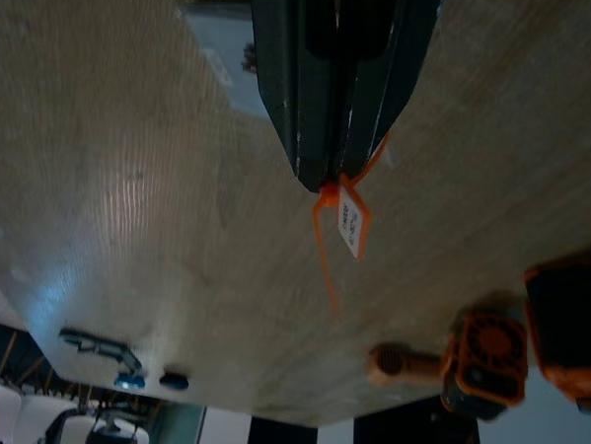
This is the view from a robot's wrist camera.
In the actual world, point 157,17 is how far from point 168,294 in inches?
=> approx. 12.5 inches
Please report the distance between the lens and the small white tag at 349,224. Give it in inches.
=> approx. 3.6 inches
